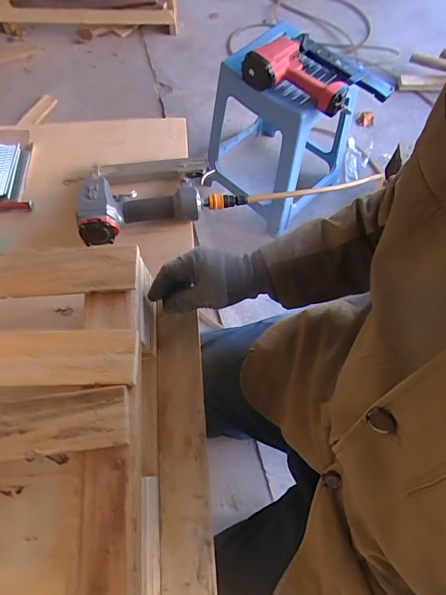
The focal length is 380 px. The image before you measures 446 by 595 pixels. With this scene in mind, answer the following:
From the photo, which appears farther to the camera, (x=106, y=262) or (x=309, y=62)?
(x=309, y=62)

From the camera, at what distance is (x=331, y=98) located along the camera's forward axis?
0.960 metres

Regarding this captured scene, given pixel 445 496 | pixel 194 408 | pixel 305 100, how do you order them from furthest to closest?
pixel 305 100
pixel 194 408
pixel 445 496

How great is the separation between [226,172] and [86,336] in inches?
44.02

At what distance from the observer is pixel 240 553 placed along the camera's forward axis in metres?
0.514

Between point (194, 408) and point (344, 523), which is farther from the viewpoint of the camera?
point (194, 408)

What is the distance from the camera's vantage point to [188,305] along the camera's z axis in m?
0.494

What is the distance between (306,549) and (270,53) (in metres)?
1.096

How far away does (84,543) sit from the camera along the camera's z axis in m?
0.360

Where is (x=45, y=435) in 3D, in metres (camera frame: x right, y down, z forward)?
(-0.181, 0.141, 0.390)

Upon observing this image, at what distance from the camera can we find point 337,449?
32.5cm

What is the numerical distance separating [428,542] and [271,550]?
0.295m

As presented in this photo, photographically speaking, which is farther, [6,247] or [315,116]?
[315,116]

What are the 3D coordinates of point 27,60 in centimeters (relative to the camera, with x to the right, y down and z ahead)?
(-76.0, -92.1, 148.3)

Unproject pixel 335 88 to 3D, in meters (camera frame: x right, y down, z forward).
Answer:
(0.282, -0.525, 0.959)

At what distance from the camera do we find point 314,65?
3.499 ft

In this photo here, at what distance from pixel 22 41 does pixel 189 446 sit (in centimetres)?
169.2

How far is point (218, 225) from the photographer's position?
1.252 m

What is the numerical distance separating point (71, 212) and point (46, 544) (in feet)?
1.619

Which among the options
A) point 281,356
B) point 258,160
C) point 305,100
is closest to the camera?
point 281,356

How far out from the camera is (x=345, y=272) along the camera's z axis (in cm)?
48.4

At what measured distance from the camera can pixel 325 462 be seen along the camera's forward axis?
0.420 m

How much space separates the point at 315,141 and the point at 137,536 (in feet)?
4.706
